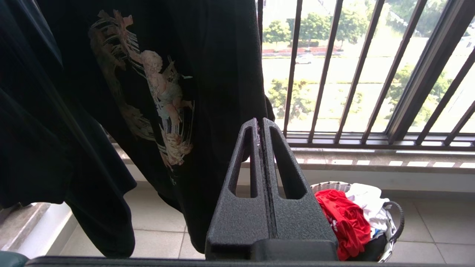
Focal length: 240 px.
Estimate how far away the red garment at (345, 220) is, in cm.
83.3
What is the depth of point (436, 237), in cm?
111.5
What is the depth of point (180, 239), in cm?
117.7
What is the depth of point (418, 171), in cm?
110.1
